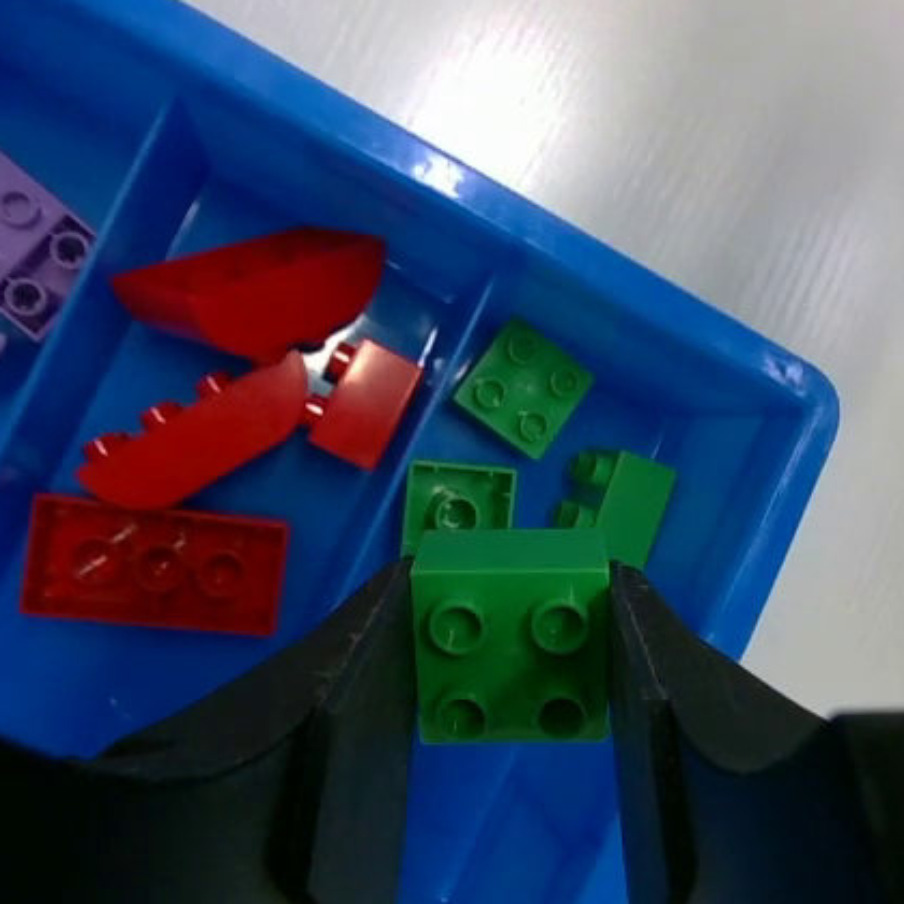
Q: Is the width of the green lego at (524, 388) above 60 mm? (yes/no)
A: no
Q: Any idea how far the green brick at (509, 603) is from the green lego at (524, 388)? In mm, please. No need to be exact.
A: 127 mm
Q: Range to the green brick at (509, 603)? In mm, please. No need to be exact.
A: 131 mm
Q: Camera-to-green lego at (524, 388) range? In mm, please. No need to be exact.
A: 249 mm
